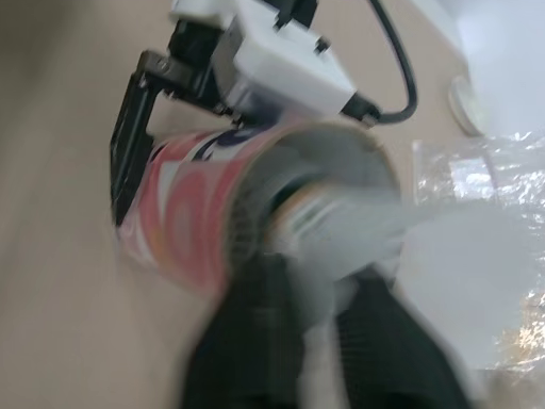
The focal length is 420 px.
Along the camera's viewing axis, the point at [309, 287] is 8.5 centimeters out.
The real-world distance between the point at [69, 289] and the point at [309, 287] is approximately 16.0 centimeters.
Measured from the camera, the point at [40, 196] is 20.8 centimeters away.
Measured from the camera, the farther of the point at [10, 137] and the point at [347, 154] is the point at [10, 137].
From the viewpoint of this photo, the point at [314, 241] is 9.3 centimeters away.
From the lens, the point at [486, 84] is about 73.3 centimeters away.
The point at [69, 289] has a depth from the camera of 20.1 centimeters.
